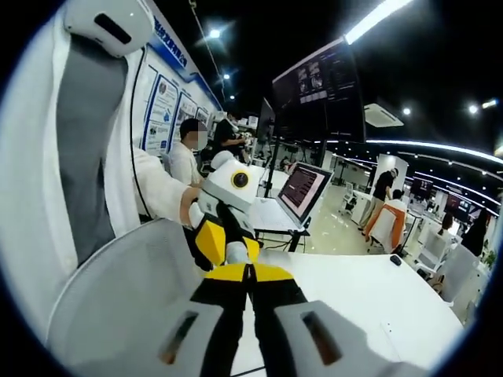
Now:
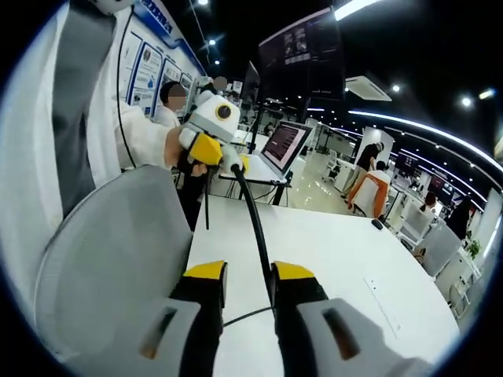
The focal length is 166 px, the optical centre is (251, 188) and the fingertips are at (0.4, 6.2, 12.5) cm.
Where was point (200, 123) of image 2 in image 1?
[214, 192]
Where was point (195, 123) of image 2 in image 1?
[208, 192]
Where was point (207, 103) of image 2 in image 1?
[221, 169]
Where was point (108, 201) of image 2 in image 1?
[122, 253]
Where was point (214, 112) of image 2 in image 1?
[229, 180]
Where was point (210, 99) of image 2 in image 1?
[225, 164]
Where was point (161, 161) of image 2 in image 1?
[177, 219]
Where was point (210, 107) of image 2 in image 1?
[225, 175]
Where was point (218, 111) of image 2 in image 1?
[233, 179]
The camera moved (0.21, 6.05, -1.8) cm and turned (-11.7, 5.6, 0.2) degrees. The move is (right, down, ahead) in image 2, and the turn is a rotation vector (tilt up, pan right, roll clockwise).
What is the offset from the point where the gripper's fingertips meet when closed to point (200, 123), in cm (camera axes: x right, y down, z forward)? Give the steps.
In image 1: (214, 192)
Lens distortion: too large to triangulate
Depth: about 23.4 cm
Right of the camera: about -7.8 cm
Down from the camera: about -10.0 cm
From the fingertips = (right, down, depth) - fingertips = (-7.8, -10.0, 23.4) - (0.4, 6.2, 12.5) = (-8.2, -16.2, 10.9) cm
Would closing now pinch that exact spot? no
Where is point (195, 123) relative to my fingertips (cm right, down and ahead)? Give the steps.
In image 1: (208, 192)
Lens distortion: too large to triangulate
Depth: about 23.2 cm
Right of the camera: about -8.6 cm
Down from the camera: about -10.0 cm
From the fingertips = (right, down, depth) - fingertips = (-8.6, -10.0, 23.2) - (0.4, 6.2, 12.5) = (-9.0, -16.2, 10.7) cm
Would closing now pinch that exact spot? no
